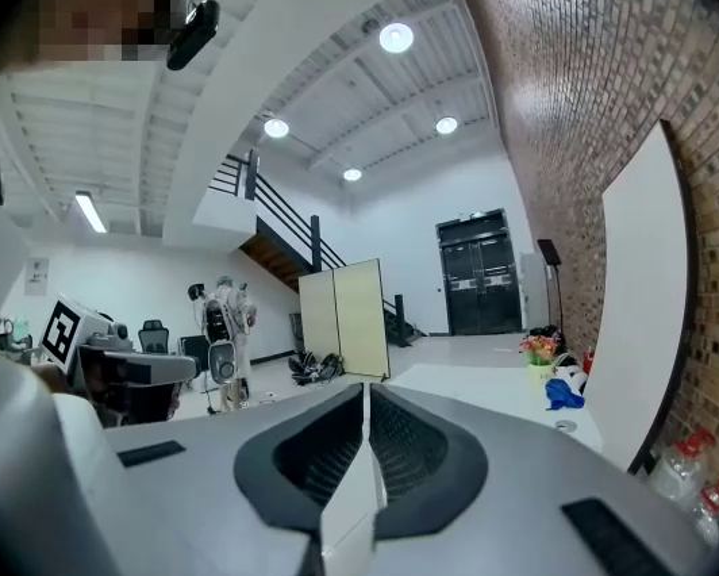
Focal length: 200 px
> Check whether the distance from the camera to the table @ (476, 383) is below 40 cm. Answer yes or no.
no
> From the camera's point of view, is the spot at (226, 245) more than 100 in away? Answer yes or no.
yes
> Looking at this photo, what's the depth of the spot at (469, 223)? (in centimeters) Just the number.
506.2
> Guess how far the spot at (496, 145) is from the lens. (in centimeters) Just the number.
437.2
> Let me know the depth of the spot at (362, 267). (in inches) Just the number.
124.5
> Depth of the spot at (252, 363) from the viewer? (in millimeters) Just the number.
4043
